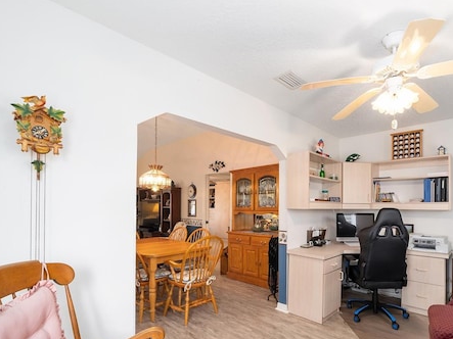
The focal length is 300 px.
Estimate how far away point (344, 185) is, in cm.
352.4
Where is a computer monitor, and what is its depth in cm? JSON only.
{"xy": [352, 226], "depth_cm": 368.5}
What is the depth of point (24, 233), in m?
1.581
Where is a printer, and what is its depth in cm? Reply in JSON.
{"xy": [428, 243], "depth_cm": 313.7}
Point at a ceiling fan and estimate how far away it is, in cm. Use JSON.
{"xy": [410, 69], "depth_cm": 177.3}
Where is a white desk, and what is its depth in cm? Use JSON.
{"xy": [328, 277], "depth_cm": 293.5}
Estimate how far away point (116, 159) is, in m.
1.870
